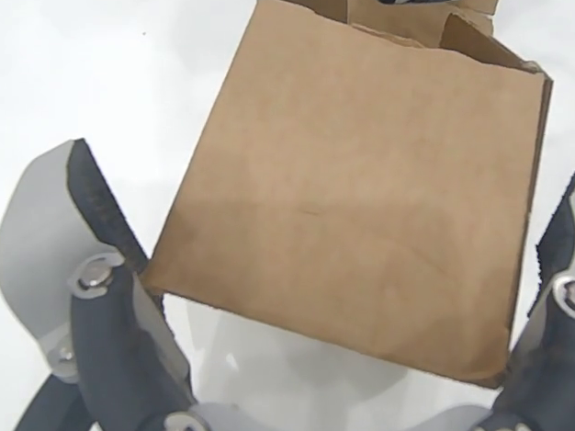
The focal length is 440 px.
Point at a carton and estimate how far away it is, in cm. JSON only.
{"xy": [374, 120], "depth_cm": 10.3}
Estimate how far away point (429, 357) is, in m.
0.092
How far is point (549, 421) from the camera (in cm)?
6.3
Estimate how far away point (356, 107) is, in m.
0.104
